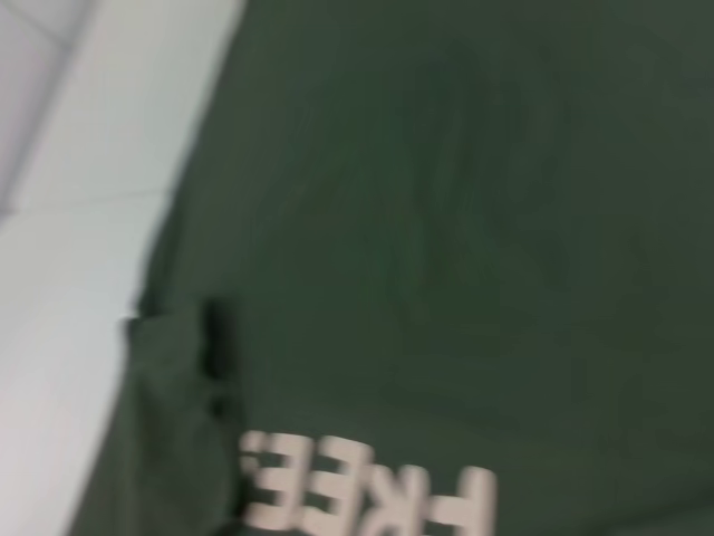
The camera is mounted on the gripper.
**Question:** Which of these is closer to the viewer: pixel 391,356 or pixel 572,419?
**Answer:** Pixel 572,419 sits closer.

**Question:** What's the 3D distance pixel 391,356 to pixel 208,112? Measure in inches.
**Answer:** approx 13.0 inches

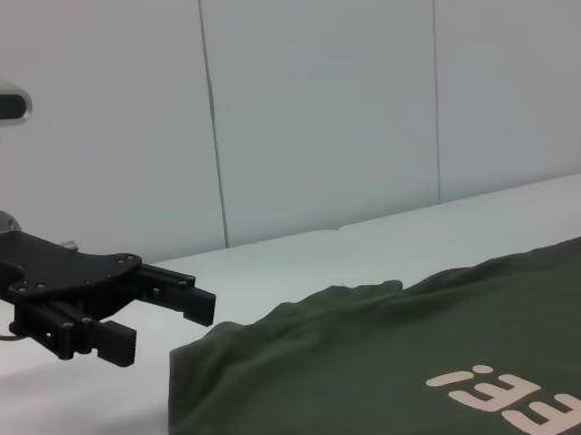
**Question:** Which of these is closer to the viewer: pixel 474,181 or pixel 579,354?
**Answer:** Pixel 579,354 sits closer.

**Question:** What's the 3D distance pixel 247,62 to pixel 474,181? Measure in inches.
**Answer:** approx 17.8 inches

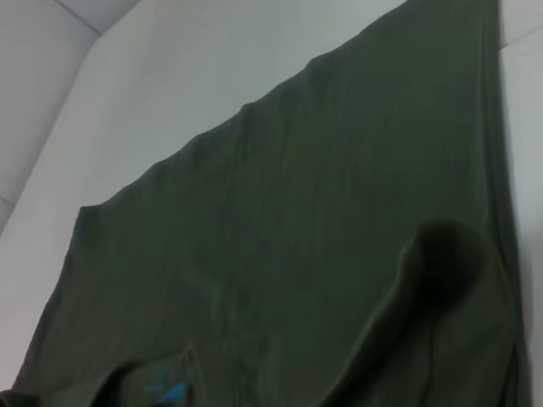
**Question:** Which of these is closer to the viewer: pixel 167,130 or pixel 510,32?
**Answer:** Pixel 510,32 sits closer.

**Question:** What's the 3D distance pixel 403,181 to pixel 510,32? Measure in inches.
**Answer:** approx 4.2 inches

